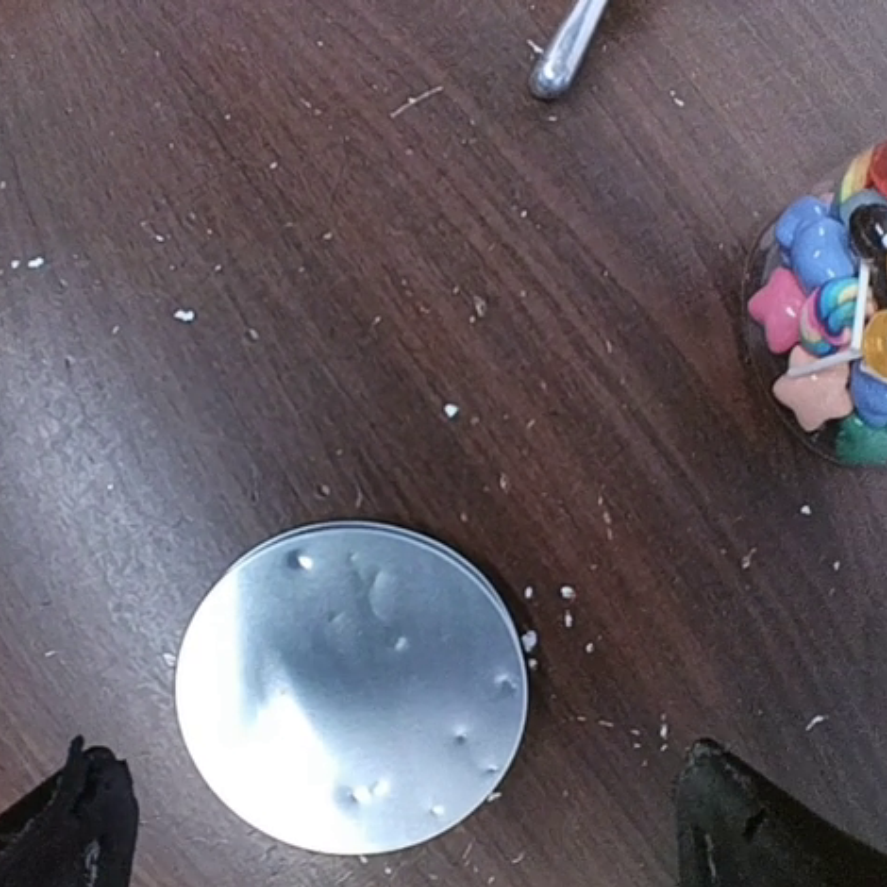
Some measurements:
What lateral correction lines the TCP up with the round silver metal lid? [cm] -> 1.1 cm to the left
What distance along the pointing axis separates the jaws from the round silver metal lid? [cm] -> 4.7 cm
